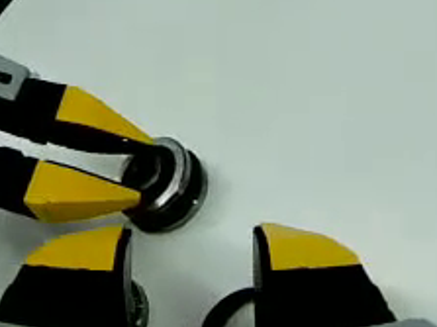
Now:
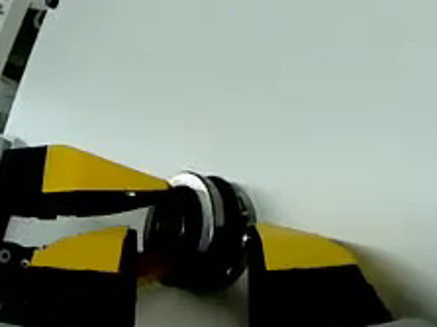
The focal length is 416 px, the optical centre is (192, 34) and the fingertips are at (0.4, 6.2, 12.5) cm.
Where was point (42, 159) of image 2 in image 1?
[60, 94]
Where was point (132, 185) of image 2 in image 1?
[127, 133]
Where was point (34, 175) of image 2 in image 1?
[49, 104]
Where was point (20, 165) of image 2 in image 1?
[37, 93]
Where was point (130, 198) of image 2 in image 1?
[121, 143]
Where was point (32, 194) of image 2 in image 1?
[44, 118]
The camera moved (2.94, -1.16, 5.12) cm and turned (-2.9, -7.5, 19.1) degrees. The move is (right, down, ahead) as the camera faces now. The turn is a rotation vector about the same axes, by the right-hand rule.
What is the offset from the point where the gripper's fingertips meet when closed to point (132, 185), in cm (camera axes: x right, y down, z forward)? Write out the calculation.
Match in image 1: (127, 133)
Lens distortion: large, but it has little effect on this depth
Corrected for the turn = (127, 133) rotated by (2.9, 7.5, -19.1) degrees = (213, 117)
Shift in x = 213 - 132 = 81 px
Pixels from centre = 213 - 192 = 21 px
Depth = (focal length · move right - pixels from centre · move ahead) / shift = (416 · 2.94 - 21 · 5.12) / 81 = (1223.04 - 107.52) / 81 = 1115.52 / 81 = 13.8 cm
Right of the camera ≈ -2.1 cm
Down from the camera ≈ 5.3 cm
From the fingertips = (right, down, depth) - fingertips = (-2.1, 5.3, 13.8) - (0.4, 6.2, 12.5) = (-2.5, -0.9, 1.3) cm
If I closed now, would that point be between the fingertips? maybe
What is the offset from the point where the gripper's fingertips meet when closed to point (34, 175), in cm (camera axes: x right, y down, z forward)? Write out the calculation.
Match in image 1: (49, 104)
Lens distortion: too large to triangulate
Depth ≈ 13.8 cm
Right of the camera ≈ -5.8 cm
Down from the camera ≈ 5.2 cm
From the fingertips = (right, down, depth) - fingertips = (-5.8, 5.2, 13.8) - (0.4, 6.2, 12.5) = (-6.2, -1.0, 1.3) cm
If I closed now, would that point be between the fingertips? no
